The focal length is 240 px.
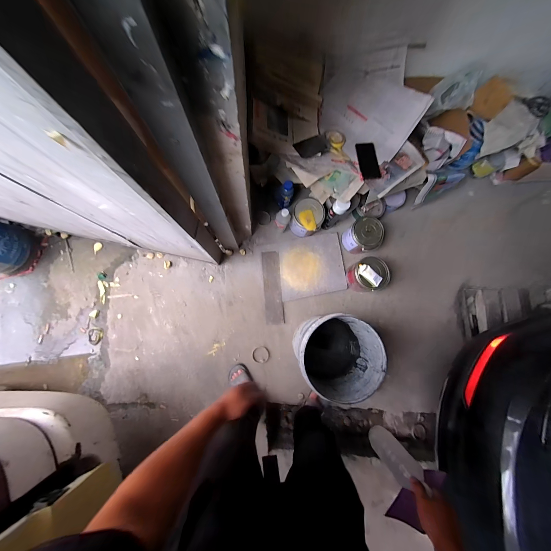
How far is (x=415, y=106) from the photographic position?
0.882 m

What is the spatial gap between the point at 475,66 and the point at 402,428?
182.2 cm

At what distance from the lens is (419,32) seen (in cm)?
94.8

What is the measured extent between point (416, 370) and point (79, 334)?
179.3cm

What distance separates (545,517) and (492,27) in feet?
5.216

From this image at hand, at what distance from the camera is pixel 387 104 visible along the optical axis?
0.923 meters

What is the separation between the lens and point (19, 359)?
1281 mm

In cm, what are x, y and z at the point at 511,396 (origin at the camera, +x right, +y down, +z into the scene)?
(65.5, 33.5, 65.4)

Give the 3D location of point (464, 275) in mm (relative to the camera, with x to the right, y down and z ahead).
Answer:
(1051, -1, 1311)

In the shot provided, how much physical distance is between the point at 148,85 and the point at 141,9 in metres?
0.096

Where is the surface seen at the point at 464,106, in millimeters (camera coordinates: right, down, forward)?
(809, -724, 1009)

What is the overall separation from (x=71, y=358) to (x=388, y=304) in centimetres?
172.0

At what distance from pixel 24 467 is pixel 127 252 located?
3.234 feet

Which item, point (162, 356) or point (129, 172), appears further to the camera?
point (162, 356)

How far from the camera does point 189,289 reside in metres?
1.223

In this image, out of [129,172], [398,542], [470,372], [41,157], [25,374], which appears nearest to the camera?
[129,172]

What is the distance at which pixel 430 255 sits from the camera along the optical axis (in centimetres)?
137.6

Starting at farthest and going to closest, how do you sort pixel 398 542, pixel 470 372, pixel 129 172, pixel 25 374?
1. pixel 25 374
2. pixel 398 542
3. pixel 470 372
4. pixel 129 172

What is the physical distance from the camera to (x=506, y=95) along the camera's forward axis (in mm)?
1045

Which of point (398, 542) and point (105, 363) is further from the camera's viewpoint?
point (105, 363)

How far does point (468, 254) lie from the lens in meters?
1.310

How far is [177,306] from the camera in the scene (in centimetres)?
121.9

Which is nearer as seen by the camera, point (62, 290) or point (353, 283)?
point (353, 283)
